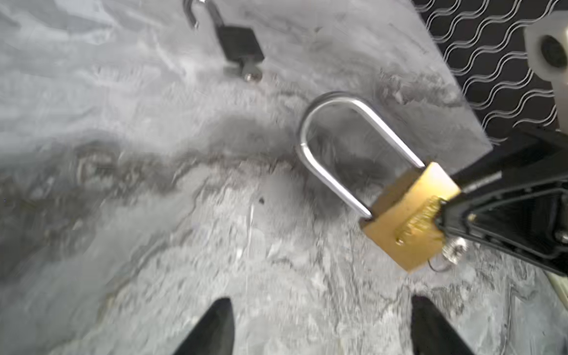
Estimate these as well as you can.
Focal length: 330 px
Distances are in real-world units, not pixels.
Prompt: What distance is there between the spot at (494, 0) and the spot at (184, 225)? Tell me briefly.
Response: It comes to 71.6cm.

Prompt: Compute the depth of the spot at (122, 100) in camera coordinates. Tell me briefly.
Response: Its depth is about 19.7cm.

Prompt: If I drew a straight line from the spot at (122, 100) to the spot at (347, 313), how long would it be? Tell me briefly.
Response: 19.4cm or so.

Prompt: Is the spot at (149, 122) more than 40cm from where the picture was taken?
Response: no

Prompt: Is the spot at (184, 225) nearer the camera than the spot at (494, 0) is?
Response: yes

Prompt: Kindly provide the distance between the spot at (40, 3) and the spot at (477, 9). Tell me briefly.
Response: Around 72.6cm.

Prompt: Let me know how far beyond the spot at (40, 3) the spot at (477, 9) sits along the viewing direction. Tell me briefly.
Response: Depth difference is 42.0cm.

